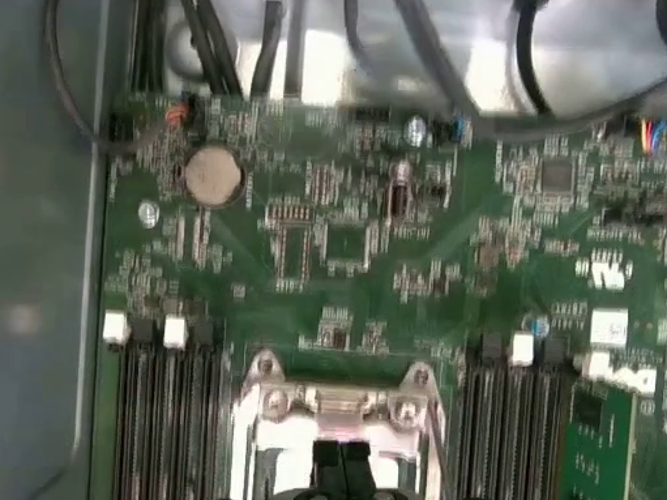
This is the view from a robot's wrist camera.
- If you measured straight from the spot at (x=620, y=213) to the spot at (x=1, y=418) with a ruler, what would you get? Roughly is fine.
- 208 millimeters
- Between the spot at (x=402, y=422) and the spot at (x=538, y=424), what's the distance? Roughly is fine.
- 48 millimeters
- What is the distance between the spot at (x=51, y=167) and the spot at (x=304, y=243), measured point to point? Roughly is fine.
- 85 millimeters
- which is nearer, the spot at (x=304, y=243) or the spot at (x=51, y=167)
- the spot at (x=51, y=167)
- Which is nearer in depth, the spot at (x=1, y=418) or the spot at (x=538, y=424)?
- the spot at (x=1, y=418)
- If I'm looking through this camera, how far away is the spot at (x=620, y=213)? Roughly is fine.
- 188 millimeters
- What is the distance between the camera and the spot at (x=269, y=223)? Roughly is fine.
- 187 millimeters
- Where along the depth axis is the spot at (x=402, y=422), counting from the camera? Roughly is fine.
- 179 millimeters
